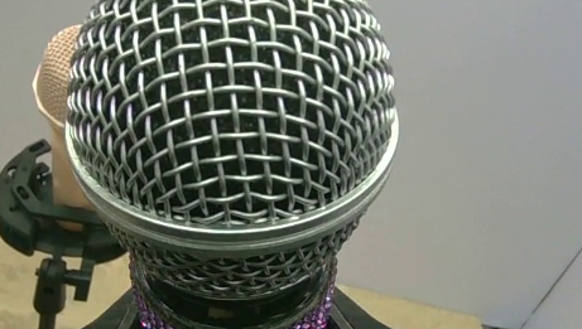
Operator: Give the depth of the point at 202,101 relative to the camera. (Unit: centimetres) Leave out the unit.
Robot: 6.6
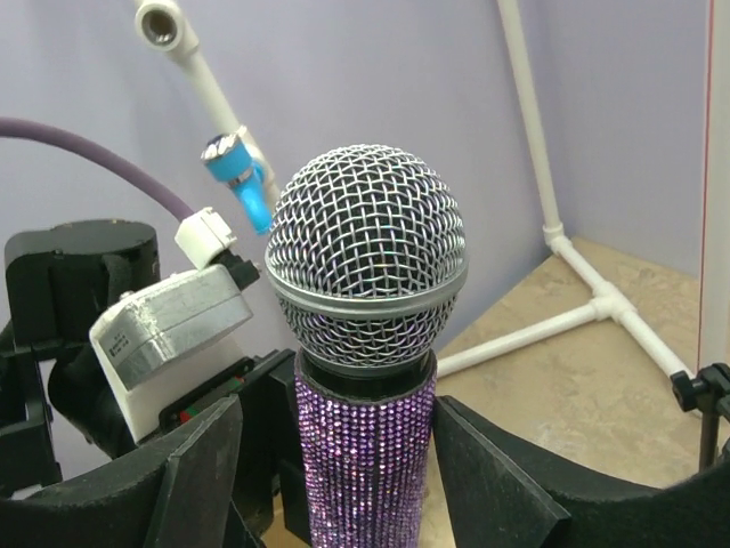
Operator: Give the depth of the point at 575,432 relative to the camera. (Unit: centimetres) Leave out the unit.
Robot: 64.2
